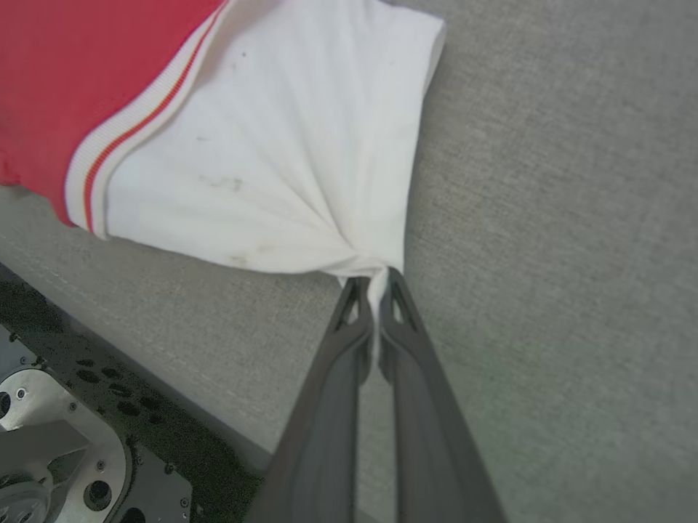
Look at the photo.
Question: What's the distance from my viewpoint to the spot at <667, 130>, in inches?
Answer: Maybe 5.1 inches.

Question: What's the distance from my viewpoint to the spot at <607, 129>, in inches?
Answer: Maybe 5.2 inches.

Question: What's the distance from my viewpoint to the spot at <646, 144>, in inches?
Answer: Maybe 5.1 inches.

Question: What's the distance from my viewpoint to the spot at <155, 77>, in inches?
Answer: Maybe 6.8 inches.

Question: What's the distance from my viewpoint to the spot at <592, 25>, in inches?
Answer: Maybe 5.4 inches.

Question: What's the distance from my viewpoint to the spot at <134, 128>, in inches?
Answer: Maybe 6.7 inches.

